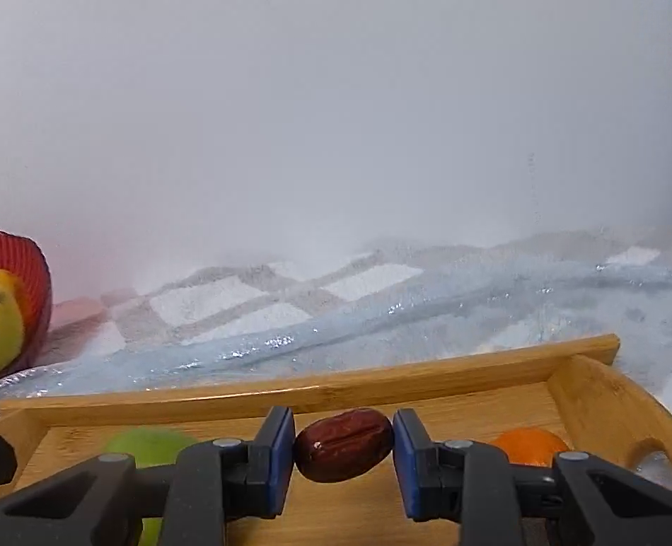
The actual distance between the point at column 504, row 154 and the point at column 653, row 522 is close to fifty-one centimetres.
The range from the camera to the point at column 504, row 154 is fifty-two centimetres.
Looking at the point at column 605, row 431 and the point at column 93, row 294, the one further back is the point at column 93, row 294.
In camera coordinates, the point at column 653, row 522 has a depth of six centimetres.
A string stretched from the point at column 93, row 294 to the point at column 166, row 61 would measure twenty-nine centimetres.
In this image, the depth of the point at column 431, row 185 is roughly fifty-four centimetres.
